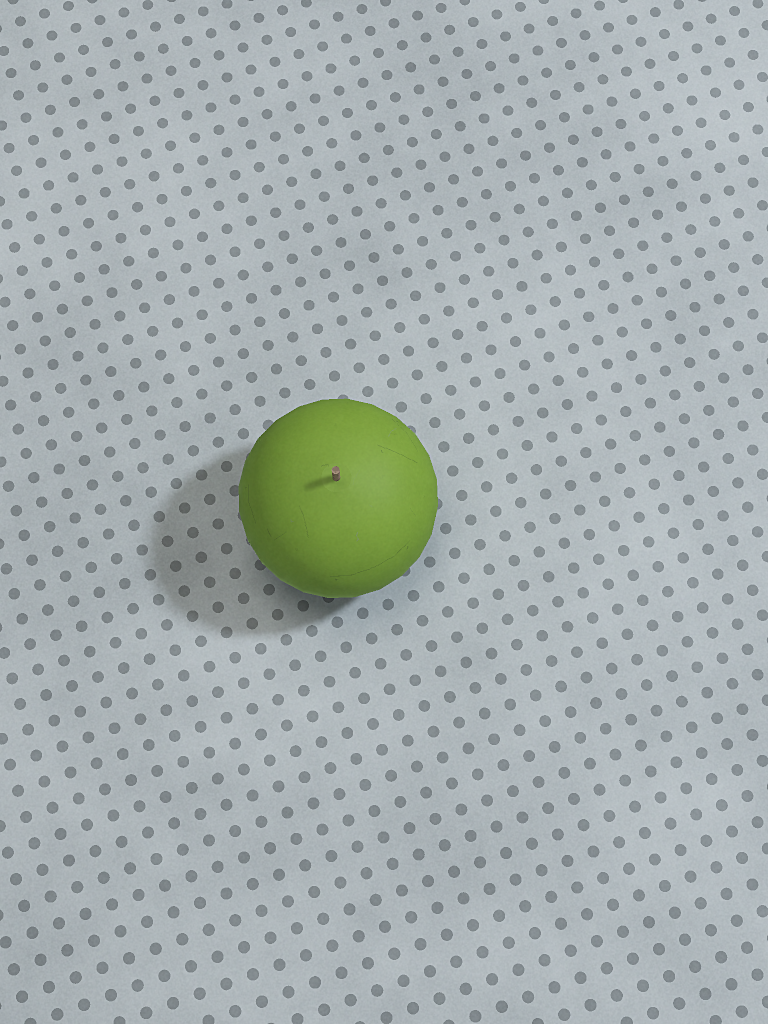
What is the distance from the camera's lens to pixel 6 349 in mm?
659

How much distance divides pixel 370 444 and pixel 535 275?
0.370ft

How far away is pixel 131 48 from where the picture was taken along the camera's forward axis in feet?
2.241

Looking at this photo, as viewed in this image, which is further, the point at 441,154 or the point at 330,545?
the point at 441,154

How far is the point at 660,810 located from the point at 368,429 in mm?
163

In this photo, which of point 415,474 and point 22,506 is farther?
point 22,506

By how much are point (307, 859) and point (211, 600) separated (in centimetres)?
9.4

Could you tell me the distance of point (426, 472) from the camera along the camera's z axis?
604 mm

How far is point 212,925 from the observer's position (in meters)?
0.618

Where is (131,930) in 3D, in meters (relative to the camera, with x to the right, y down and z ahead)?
(-0.084, 0.139, 0.618)

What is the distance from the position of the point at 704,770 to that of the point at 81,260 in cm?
28.3

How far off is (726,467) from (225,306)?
18.6cm

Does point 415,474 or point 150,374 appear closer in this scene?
point 415,474

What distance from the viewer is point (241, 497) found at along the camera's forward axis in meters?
0.608

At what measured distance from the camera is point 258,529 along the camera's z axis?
599 mm

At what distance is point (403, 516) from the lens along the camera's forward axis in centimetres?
59.3

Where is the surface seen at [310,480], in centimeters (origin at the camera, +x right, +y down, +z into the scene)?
(-2.3, -1.0, 58.8)

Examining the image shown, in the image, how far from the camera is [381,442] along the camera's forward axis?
59.4cm

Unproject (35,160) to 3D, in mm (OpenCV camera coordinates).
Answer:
(-126, -127, 674)

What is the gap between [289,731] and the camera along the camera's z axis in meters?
0.631

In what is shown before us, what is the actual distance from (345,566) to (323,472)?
0.102 ft
